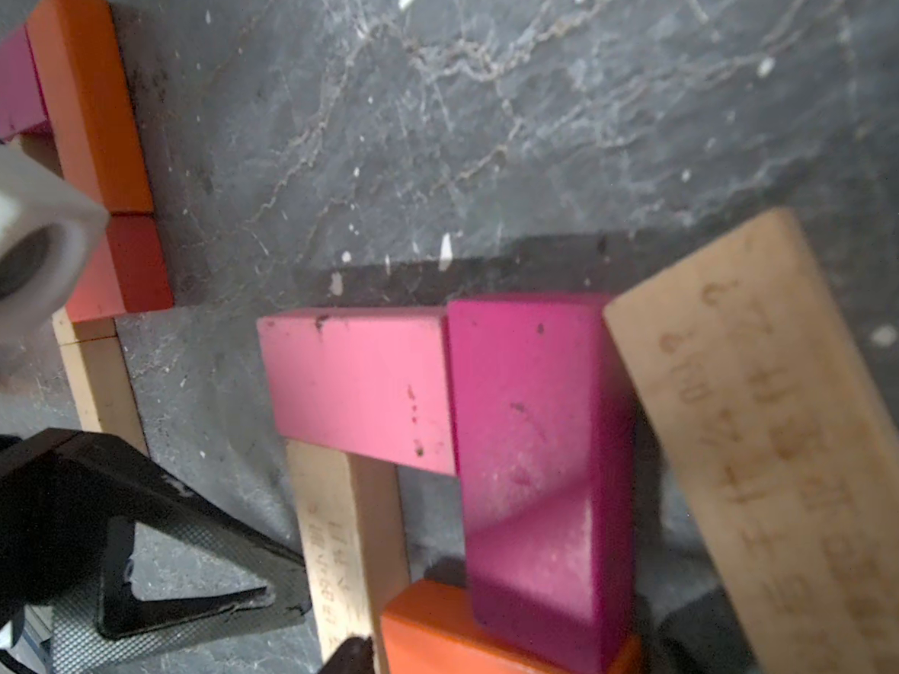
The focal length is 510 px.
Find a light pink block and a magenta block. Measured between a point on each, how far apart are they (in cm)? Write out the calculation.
Light pink block: pixel (354, 362), depth ≈ 10.6 cm
Magenta block: pixel (542, 388), depth ≈ 8.1 cm
Difference across the image ≈ 3.8 cm
Depth difference = 10.6 − 8.1 = 2.5 cm
Total distance = √(difference across the image² + depth difference²) = √(3.8² + 2.5²) = 4.5 cm
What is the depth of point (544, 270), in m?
0.093
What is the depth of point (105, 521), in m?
0.145
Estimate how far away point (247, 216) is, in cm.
14.2
